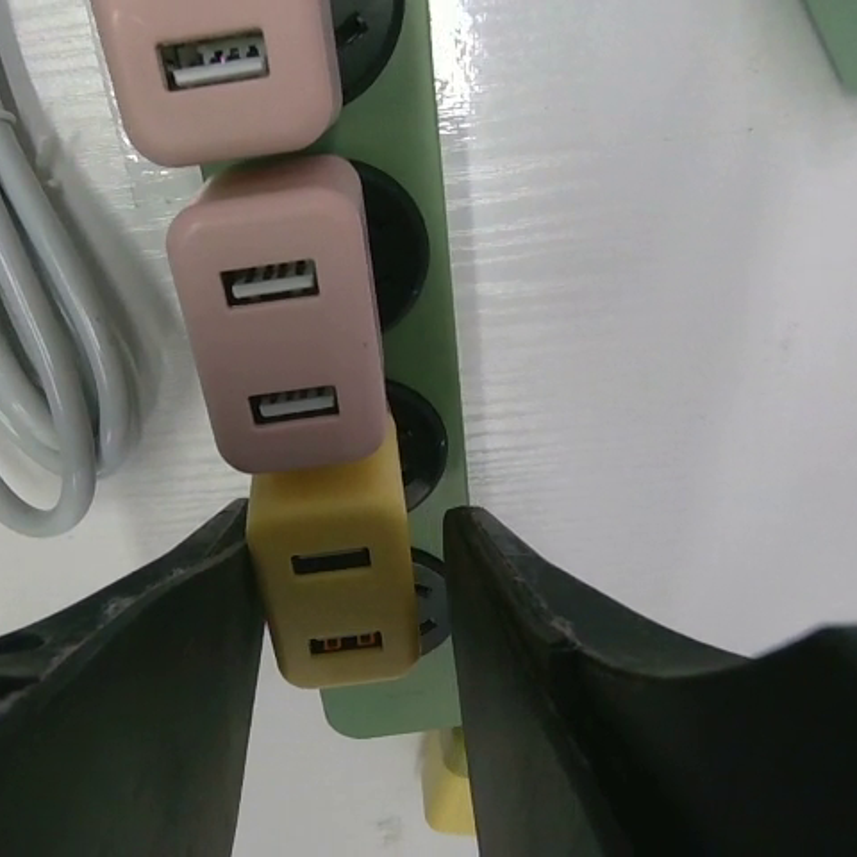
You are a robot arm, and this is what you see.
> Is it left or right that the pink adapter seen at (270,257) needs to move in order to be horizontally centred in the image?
right
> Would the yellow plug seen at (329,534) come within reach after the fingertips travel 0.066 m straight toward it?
yes
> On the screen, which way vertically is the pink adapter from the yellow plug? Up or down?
up
